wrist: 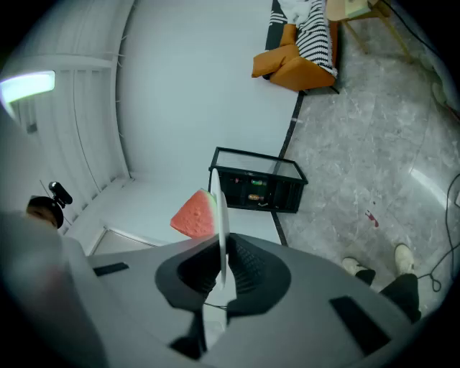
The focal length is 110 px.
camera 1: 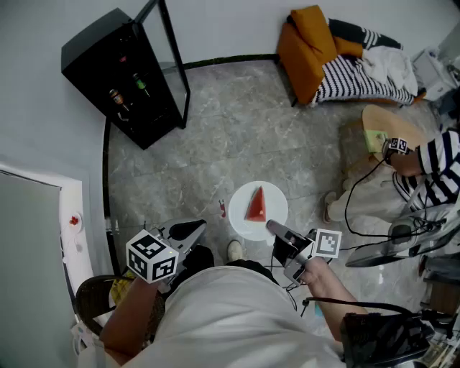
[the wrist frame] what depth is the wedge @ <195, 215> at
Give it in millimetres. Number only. 134
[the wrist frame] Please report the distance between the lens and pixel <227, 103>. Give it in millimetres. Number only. 1178
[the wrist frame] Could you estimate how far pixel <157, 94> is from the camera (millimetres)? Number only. 1047
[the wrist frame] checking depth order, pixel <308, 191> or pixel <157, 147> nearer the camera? pixel <308, 191>
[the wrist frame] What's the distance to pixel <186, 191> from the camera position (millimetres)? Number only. 1779
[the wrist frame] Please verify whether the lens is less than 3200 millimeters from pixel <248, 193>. yes
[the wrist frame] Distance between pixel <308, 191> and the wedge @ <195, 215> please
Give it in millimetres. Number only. 1229
